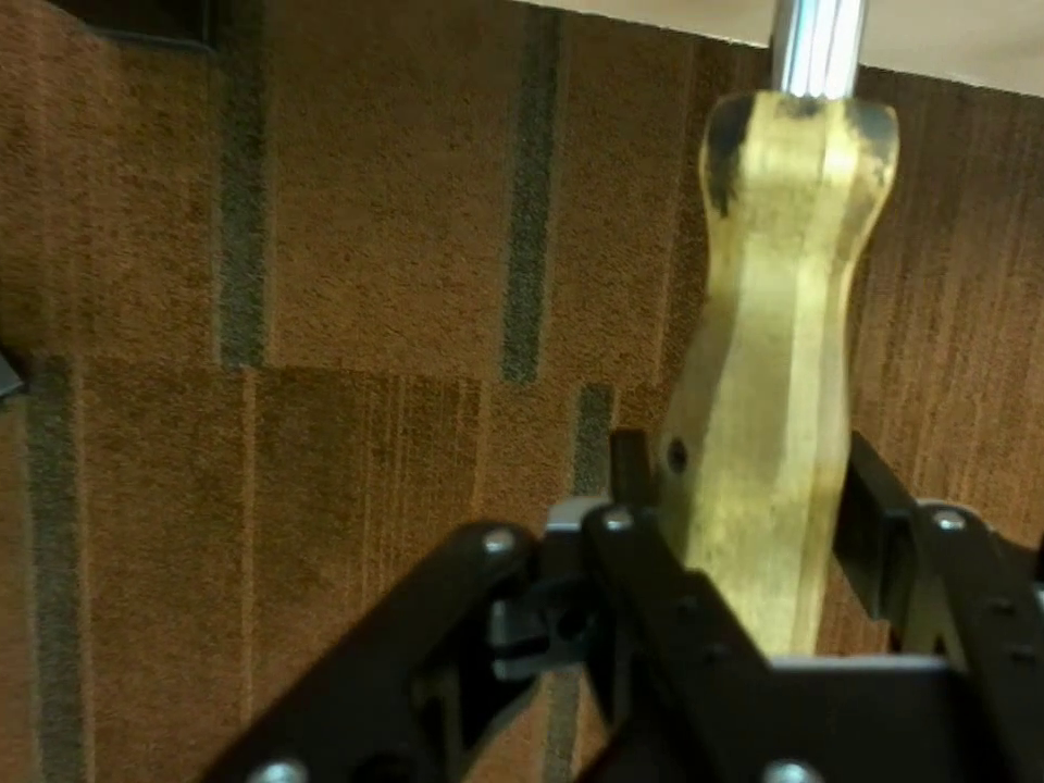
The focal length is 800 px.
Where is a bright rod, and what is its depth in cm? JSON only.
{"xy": [819, 48], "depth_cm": 13.9}
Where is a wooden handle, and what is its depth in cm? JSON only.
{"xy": [779, 327], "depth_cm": 14.3}
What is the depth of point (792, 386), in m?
0.14
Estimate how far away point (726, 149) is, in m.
0.14
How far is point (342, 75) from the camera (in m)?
0.87
